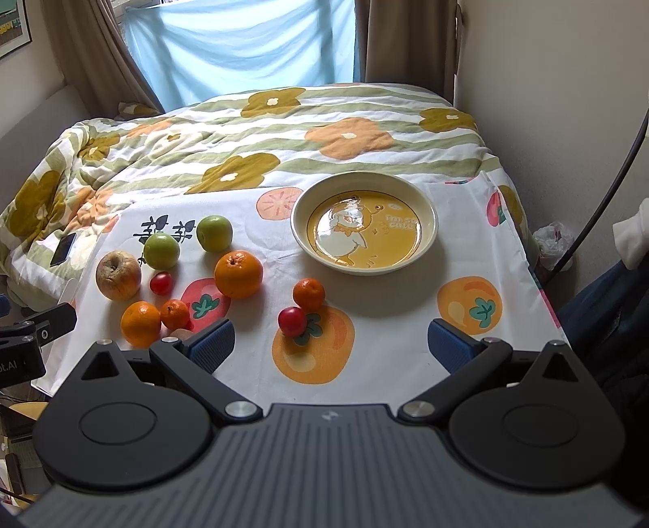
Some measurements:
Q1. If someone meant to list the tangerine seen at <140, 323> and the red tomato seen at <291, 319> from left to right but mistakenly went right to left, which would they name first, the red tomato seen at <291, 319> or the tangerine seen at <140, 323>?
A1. The red tomato.

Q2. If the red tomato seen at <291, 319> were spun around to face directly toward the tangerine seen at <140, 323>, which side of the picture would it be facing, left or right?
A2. Left.

